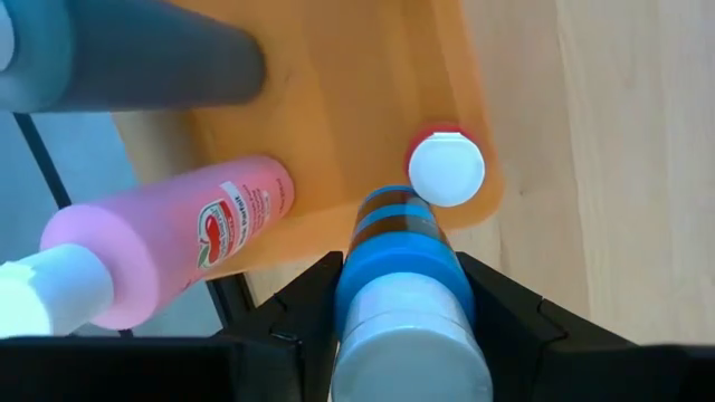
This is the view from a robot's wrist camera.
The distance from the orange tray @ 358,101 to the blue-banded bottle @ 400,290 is 17.7 cm.
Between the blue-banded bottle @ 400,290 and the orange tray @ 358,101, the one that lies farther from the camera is the orange tray.
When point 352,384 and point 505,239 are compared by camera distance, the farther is point 505,239.
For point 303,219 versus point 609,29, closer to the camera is point 609,29.
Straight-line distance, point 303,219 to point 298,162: 4.1 cm.
